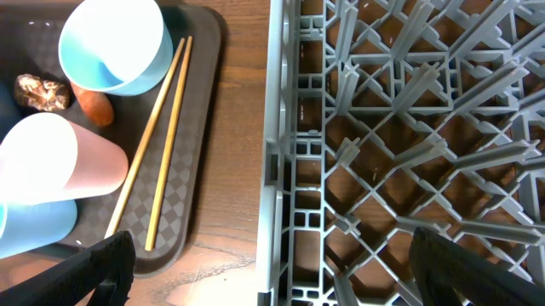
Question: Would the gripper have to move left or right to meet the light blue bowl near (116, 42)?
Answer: Left.

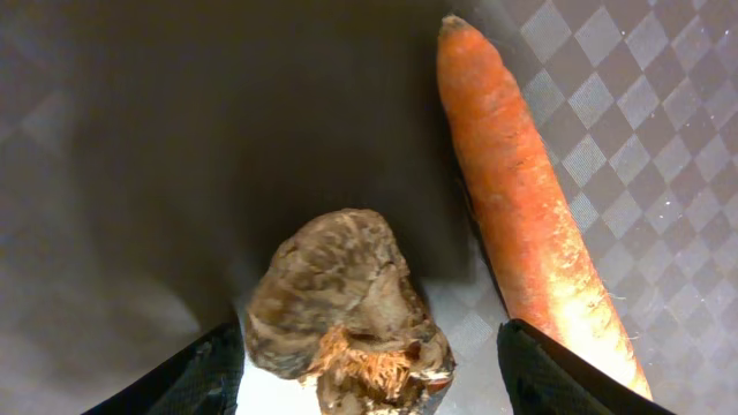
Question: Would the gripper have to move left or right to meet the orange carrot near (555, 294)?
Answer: Right.

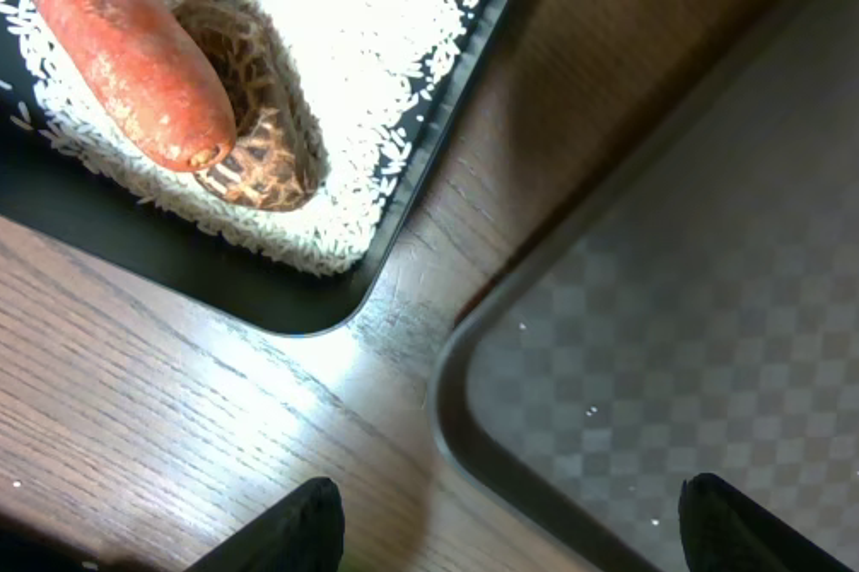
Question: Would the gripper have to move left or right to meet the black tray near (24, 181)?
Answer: Left.

